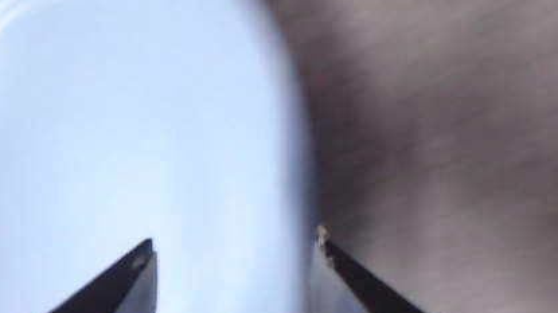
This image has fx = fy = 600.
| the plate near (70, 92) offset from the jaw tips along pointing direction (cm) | 9.7 |
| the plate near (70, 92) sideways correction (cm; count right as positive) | -5.8 |
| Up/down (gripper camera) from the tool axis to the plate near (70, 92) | up |
